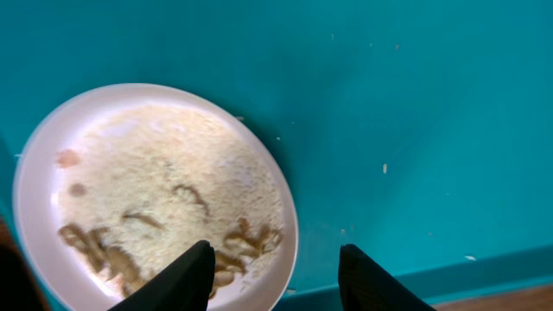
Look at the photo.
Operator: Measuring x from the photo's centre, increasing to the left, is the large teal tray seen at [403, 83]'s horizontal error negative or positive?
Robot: negative
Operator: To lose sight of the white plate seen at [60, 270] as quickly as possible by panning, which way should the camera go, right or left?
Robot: right
